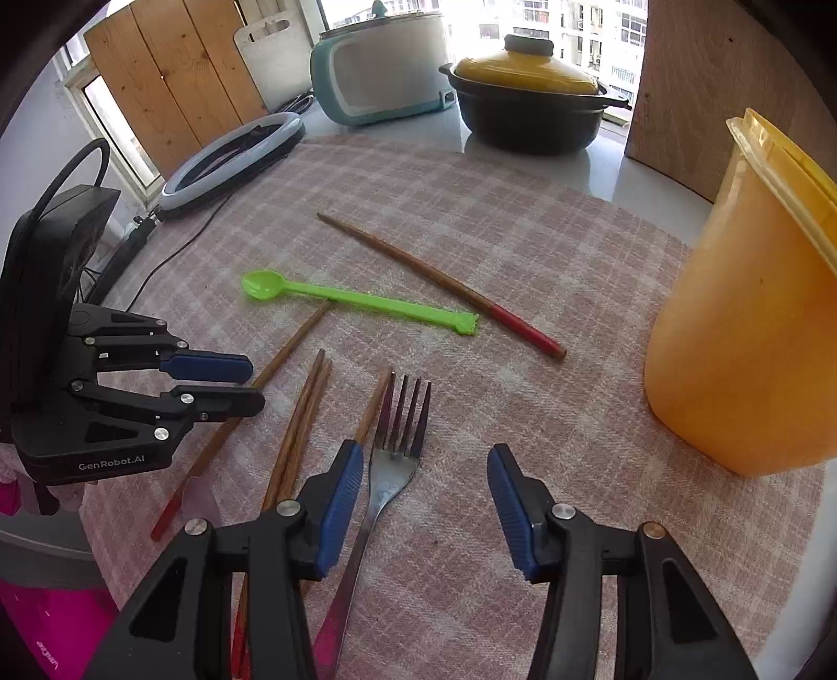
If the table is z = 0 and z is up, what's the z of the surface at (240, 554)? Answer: about 8.5 cm
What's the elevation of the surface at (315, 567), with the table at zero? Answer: about 8.2 cm
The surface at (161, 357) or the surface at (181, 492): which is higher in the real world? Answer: the surface at (161, 357)
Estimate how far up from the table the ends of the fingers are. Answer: about 2.3 cm
